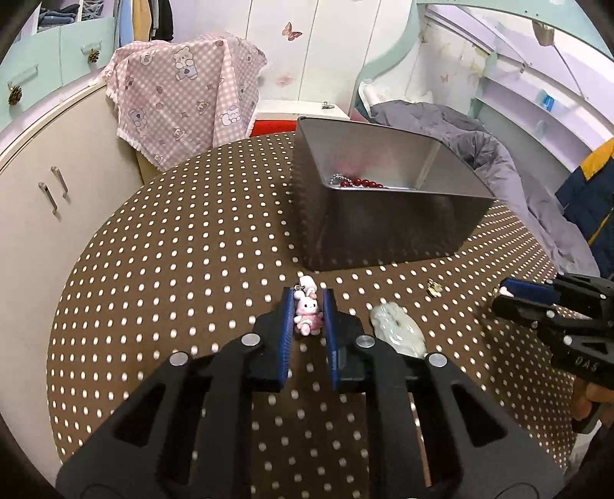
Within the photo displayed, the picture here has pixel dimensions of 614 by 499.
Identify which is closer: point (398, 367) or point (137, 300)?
point (398, 367)

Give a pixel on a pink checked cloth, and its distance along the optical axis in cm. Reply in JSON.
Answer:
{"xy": [180, 100], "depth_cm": 66.5}

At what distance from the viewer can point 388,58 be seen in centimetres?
122.2

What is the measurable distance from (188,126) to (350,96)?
1184 millimetres

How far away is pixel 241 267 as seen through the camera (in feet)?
0.494

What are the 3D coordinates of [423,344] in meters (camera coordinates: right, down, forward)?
(0.069, 0.064, 0.119)

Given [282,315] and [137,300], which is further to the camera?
[137,300]

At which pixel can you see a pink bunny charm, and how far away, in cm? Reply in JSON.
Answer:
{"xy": [307, 313], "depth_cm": 12.3}

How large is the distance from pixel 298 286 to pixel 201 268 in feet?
0.216

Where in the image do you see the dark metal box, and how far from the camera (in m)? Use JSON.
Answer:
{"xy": [383, 230], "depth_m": 0.140}

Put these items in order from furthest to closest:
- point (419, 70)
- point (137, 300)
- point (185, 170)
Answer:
point (419, 70) → point (185, 170) → point (137, 300)

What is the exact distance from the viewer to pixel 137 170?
85.3cm

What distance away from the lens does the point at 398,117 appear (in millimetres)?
1158

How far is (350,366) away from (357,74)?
1.746 meters

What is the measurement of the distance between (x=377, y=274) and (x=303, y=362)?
0.082 meters

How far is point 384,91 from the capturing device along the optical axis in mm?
1372

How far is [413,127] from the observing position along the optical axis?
1.105m

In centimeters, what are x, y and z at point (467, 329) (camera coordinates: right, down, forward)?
(11.8, 6.8, 13.7)

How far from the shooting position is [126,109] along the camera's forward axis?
597mm

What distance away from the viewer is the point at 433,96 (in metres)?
1.462
